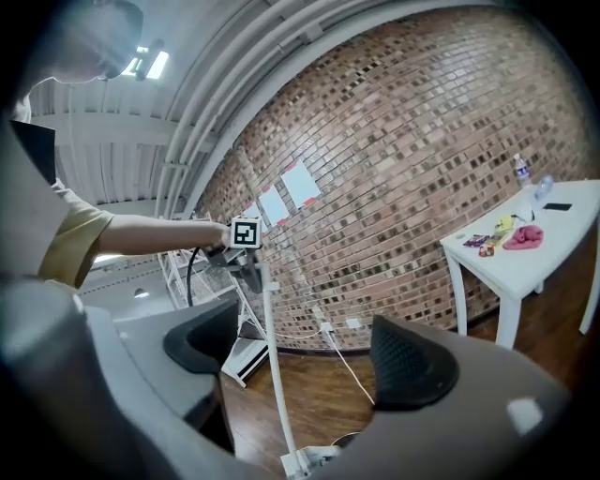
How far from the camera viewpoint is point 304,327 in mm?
1209

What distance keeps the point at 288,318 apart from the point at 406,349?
147.2 cm

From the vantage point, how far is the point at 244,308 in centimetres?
149.6

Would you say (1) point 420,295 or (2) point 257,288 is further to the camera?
(1) point 420,295

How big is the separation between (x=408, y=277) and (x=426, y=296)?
0.19m

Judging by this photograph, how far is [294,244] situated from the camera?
43.34 inches

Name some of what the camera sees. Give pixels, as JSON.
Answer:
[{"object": "handle", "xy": [278, 385]}]

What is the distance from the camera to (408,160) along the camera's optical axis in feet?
2.08

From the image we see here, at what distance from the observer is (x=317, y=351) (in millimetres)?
1172

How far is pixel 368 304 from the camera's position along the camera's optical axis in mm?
882

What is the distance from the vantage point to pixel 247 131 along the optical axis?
3.805 feet

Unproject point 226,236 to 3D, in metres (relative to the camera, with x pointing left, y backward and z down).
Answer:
(0.176, -0.316, 0.004)

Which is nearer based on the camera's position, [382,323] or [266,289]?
[382,323]

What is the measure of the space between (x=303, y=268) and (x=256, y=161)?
1.01m

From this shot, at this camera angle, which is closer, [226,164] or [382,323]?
[382,323]

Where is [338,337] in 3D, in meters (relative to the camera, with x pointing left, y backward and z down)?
(-0.331, -1.042, 0.876)

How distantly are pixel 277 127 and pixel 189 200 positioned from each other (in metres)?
1.97

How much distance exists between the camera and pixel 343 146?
79.7cm
